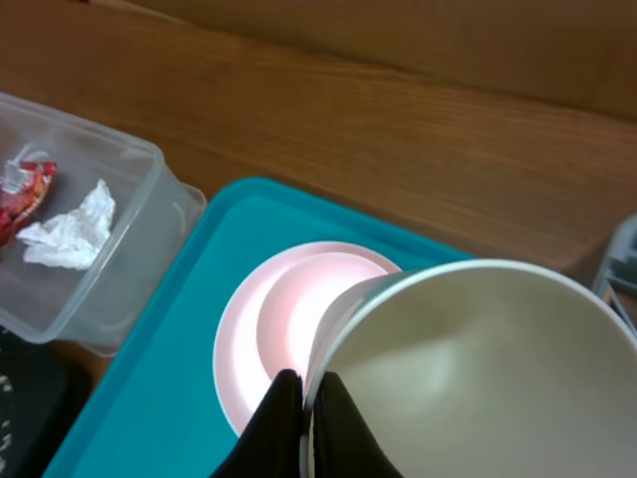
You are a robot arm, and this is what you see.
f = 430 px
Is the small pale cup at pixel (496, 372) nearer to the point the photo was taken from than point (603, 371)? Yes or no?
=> no
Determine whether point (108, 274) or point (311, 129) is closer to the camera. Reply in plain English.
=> Point (108, 274) is closest.
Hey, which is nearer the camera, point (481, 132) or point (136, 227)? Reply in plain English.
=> Point (136, 227), I think.
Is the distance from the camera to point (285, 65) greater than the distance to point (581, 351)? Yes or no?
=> yes
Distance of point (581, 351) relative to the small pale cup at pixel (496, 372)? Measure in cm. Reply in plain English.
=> The distance is about 2.8 centimetres.
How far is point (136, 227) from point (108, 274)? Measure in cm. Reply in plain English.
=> Roughly 4.4 centimetres.
